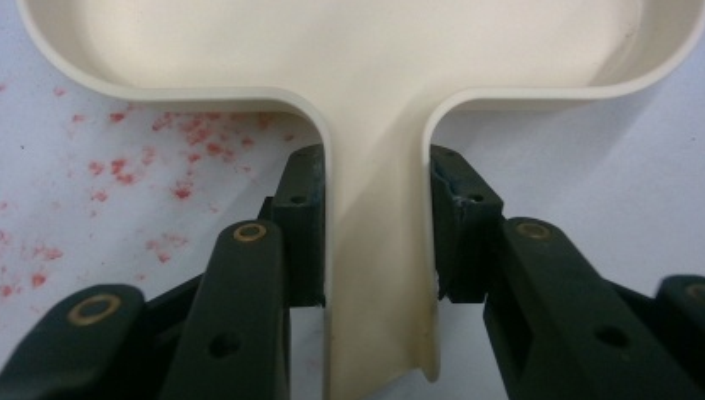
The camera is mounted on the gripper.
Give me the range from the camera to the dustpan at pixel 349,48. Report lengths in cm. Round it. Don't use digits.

ten centimetres

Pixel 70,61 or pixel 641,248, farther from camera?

pixel 641,248

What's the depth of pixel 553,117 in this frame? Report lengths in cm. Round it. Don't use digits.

twelve centimetres

